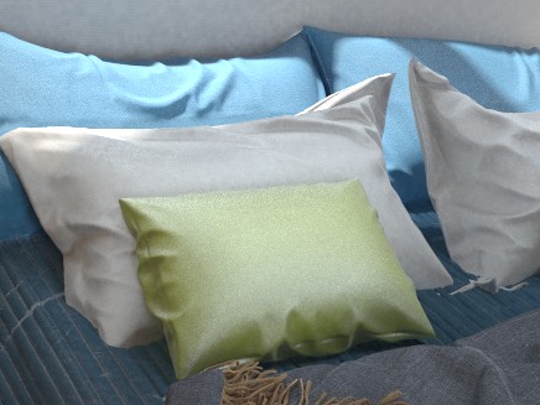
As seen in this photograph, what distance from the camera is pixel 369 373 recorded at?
5.38 feet

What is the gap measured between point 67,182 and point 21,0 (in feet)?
1.60

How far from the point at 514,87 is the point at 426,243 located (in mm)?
734

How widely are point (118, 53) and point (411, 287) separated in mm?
847

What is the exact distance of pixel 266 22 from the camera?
8.18 feet

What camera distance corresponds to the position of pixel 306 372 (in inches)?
64.6

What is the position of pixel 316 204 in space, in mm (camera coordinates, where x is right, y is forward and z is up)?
(78, 1870, -2)

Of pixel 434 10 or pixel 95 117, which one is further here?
pixel 434 10

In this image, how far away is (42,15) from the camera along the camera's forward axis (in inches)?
86.9

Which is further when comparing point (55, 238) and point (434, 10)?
point (434, 10)

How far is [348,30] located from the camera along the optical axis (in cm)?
262

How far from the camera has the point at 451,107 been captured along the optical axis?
2.28 meters

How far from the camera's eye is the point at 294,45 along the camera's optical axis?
248 cm

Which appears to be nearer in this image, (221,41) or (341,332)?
(341,332)

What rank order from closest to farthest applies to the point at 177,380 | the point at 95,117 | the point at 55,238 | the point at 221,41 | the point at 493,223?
the point at 177,380
the point at 55,238
the point at 95,117
the point at 493,223
the point at 221,41

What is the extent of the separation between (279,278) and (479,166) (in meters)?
0.68

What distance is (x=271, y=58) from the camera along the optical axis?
2.39 metres

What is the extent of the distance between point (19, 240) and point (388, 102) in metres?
0.89

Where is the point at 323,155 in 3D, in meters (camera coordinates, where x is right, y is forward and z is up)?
(0.10, 2.05, 0.09)

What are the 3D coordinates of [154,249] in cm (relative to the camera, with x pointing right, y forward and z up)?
(-18, 176, -7)

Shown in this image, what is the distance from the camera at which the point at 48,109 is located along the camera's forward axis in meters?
1.99

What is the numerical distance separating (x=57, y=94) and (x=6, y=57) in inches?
4.7

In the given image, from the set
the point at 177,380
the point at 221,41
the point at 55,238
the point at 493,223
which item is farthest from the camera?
the point at 221,41
